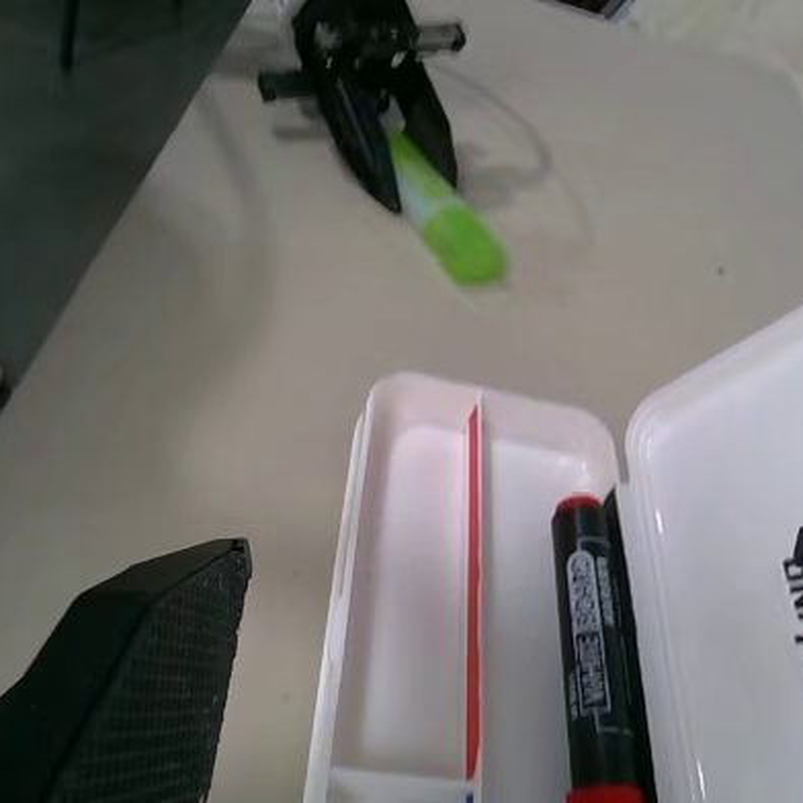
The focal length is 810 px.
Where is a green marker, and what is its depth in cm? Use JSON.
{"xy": [466, 246], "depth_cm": 33.6}
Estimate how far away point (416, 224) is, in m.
0.35
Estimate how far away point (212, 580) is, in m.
0.09
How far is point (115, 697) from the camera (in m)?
0.06
